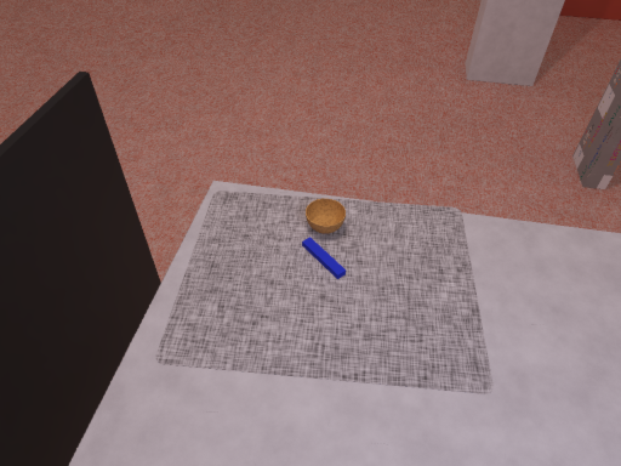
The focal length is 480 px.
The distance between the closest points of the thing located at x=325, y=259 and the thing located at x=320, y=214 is 1.8 cm.
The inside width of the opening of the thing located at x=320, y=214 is 7.7 cm.
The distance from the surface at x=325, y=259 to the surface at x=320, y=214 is 12.8 cm.
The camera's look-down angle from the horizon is 46°.
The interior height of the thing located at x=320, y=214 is 3.3 cm.
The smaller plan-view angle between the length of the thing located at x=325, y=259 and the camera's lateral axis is 52°.
